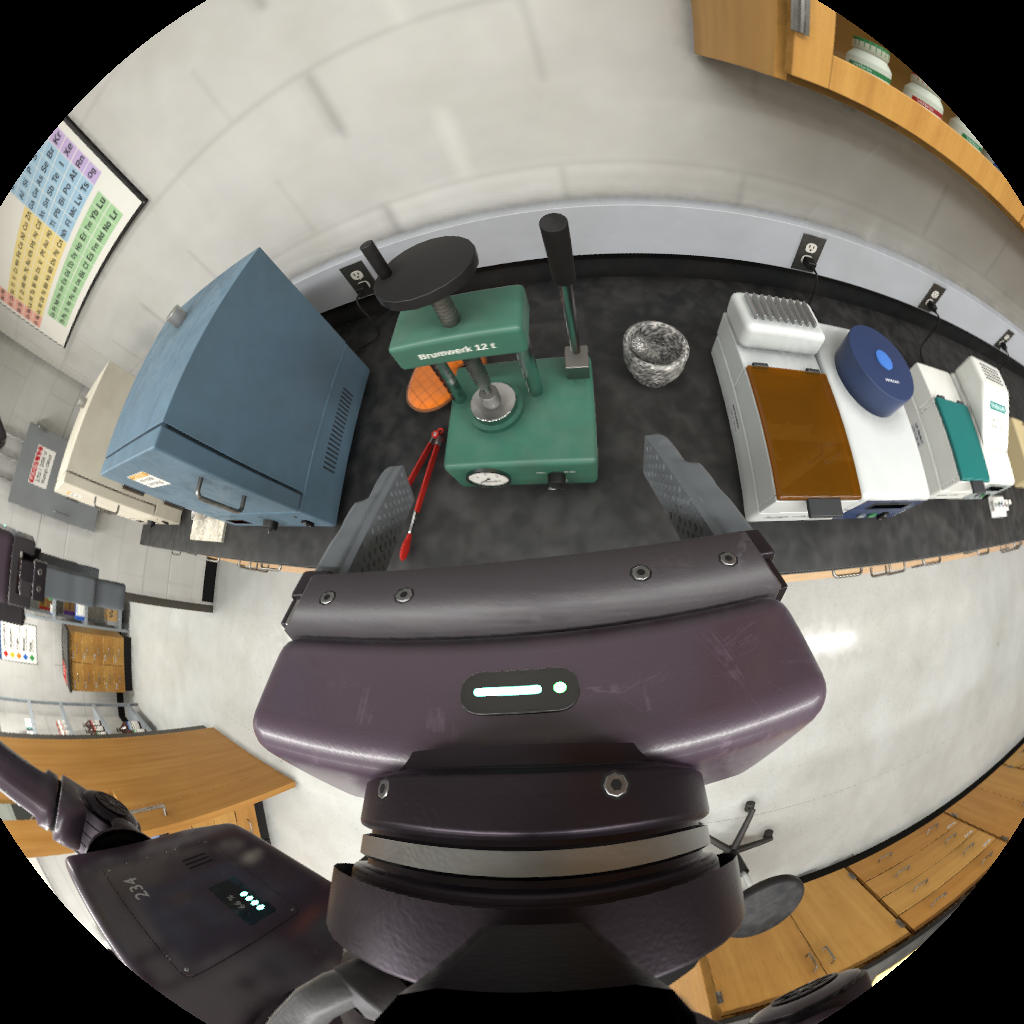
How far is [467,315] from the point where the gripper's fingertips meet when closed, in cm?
33.3

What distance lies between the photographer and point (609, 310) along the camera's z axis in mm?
741

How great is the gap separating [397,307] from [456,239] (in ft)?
0.36

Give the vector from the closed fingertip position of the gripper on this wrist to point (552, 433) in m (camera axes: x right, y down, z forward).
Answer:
(0.060, -0.107, 0.411)

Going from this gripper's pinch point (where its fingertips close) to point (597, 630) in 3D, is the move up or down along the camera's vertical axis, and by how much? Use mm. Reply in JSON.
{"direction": "down", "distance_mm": 42}

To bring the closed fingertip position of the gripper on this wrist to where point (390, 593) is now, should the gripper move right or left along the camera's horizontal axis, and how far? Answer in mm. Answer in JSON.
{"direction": "left", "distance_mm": 33}

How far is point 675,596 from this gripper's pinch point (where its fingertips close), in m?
0.11

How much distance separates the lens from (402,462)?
744 mm

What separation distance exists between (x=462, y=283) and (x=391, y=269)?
0.10m

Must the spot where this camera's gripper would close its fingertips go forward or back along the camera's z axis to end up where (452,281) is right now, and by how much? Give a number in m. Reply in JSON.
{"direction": "forward", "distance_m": 0.133}

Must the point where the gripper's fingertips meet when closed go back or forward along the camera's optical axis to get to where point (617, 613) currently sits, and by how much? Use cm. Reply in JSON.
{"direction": "back", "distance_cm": 10.0}

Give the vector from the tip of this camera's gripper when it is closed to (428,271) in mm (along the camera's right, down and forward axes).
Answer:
(-92, -228, 145)

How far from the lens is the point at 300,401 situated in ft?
1.98

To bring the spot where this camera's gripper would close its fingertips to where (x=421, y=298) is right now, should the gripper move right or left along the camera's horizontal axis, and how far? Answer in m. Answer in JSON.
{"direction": "left", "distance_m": 0.094}

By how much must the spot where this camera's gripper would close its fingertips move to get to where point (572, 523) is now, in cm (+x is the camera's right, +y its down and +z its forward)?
(10.1, 4.1, 46.6)

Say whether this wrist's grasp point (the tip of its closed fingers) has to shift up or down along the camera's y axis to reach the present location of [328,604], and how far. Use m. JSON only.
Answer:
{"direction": "down", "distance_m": 0.042}

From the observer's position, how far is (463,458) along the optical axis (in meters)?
0.60

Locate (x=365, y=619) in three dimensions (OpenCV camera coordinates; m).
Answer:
(-0.031, 0.023, 0.070)

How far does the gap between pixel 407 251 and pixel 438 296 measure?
0.11 m

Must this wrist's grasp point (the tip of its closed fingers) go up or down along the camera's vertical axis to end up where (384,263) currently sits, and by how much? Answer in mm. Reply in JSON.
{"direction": "up", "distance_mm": 246}
